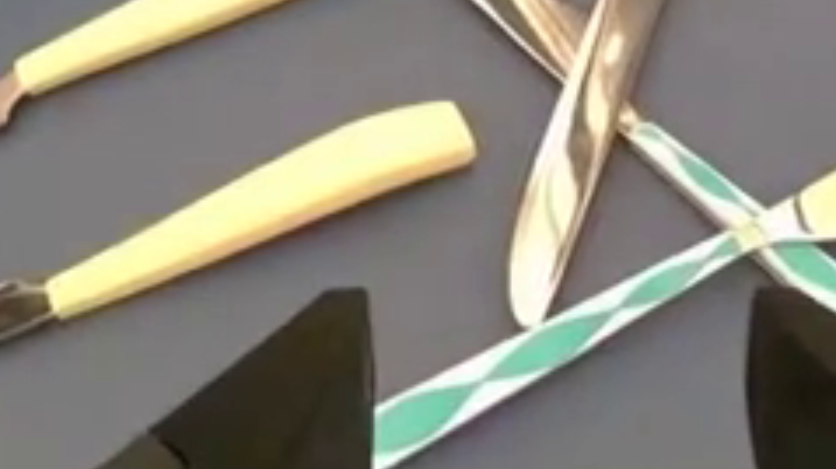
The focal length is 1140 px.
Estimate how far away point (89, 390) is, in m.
0.27
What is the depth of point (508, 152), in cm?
29.0
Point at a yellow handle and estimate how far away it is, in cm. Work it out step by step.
Location: (400, 148)
Edge pixels: (47, 284), (461, 123)
Size in pixels = √((461 − 47)² + (284 − 123)²) = 444 px
Physical size ≈ 10.8 cm
Distance from the camera = focal length × physical size ÷ size in pixels = 1140 × 10.8 ÷ 444 = 27.7 cm
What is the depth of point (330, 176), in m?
0.28
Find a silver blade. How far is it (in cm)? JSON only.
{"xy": [5, 309], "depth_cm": 27.6}
